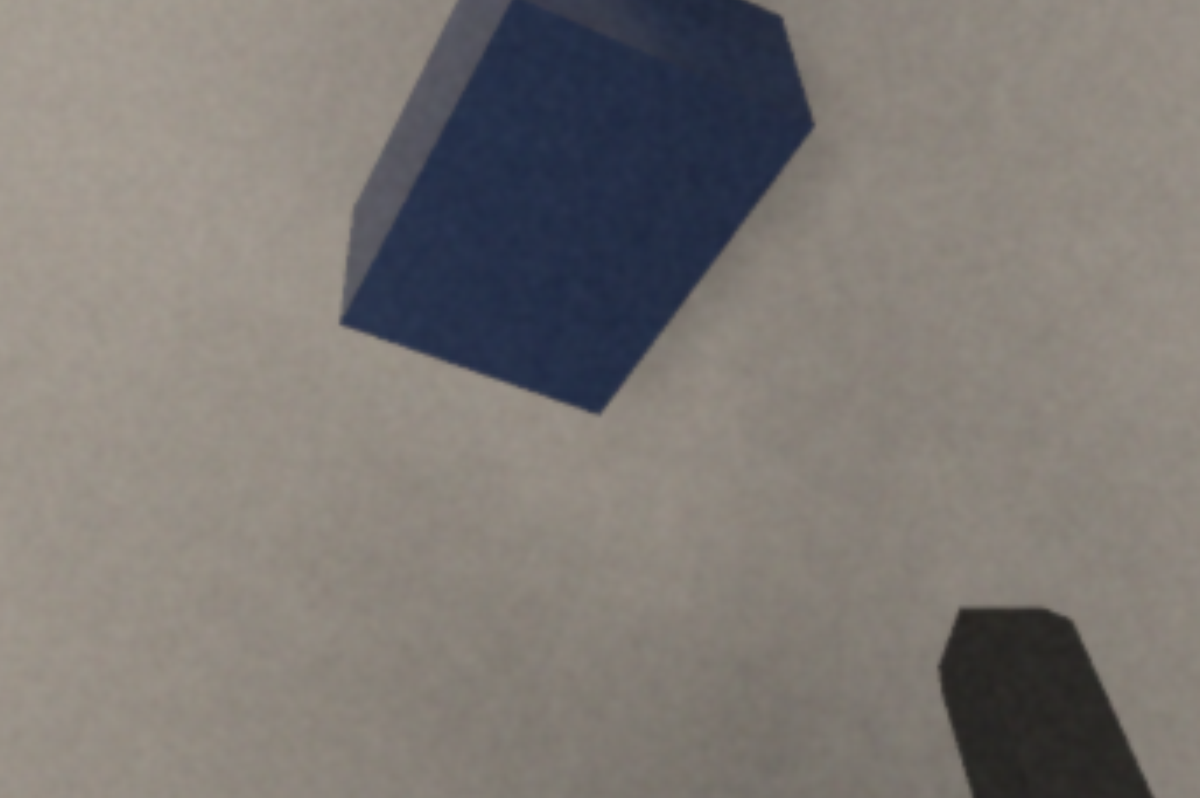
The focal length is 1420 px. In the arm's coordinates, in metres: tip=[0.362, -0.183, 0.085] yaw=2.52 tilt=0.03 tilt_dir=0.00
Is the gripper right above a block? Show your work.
Block: pixel (568, 162)
Spot straight below the gripper: (377, 31)
Error right in the picture ≈ 0.020 m
Error up in the picture ≈ -0.002 m
Picture right, in the arm's axes = (cos(yaw), sin(yaw)) = (cos(2.52), sin(2.52)) = (-0.813, 0.582)
Picture up, in the arm's axes = (-sin(yaw), cos(yaw)) = (-0.582, -0.813)
Move = error right × picture right + error up × picture up = 0.020 × (-0.813, 0.582) + (-0.002) × (-0.582, -0.813) = (-0.015, 0.013) m
Goal = tip + move = (0.362, -0.183) + (-0.015, 0.013) = (0.347, -0.170) m
Distance to move = √((-0.015)² + 0.013²) = 0.01985 m
Lined up (within 0.02 m)? 0.01985 < 0.02, so yes
